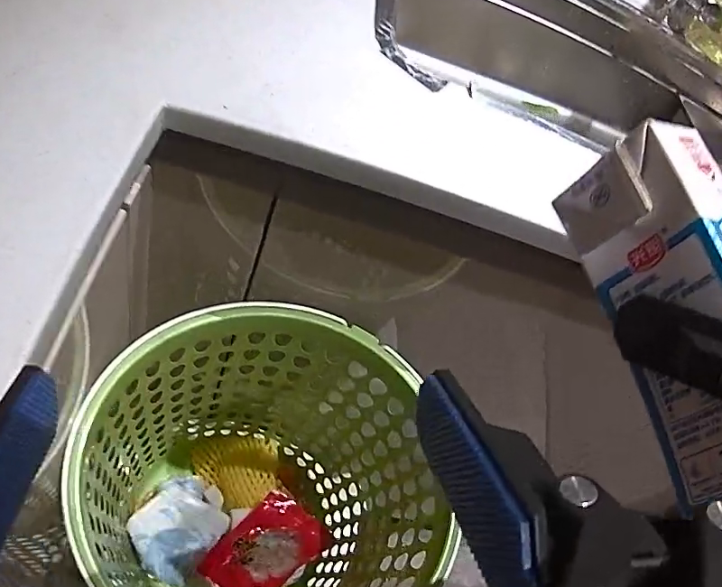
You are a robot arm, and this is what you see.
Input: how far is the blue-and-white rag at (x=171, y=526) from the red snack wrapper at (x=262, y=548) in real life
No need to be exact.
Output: approximately 90 mm
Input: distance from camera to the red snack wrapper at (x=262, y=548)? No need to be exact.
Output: approximately 500 mm
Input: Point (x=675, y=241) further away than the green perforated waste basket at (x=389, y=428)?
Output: no
